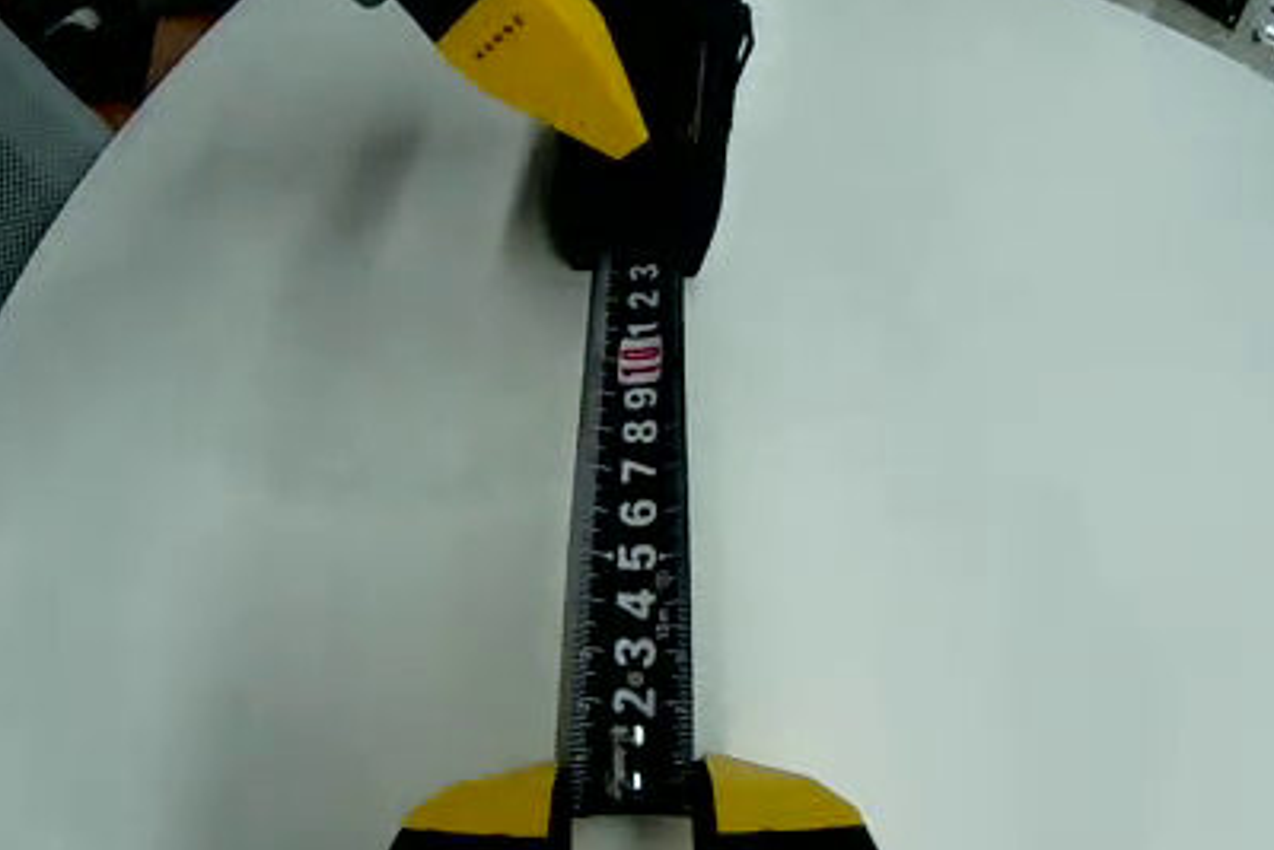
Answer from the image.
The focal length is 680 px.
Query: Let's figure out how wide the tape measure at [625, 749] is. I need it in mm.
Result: 22mm.
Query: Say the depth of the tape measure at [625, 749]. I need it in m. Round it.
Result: 0.11m.
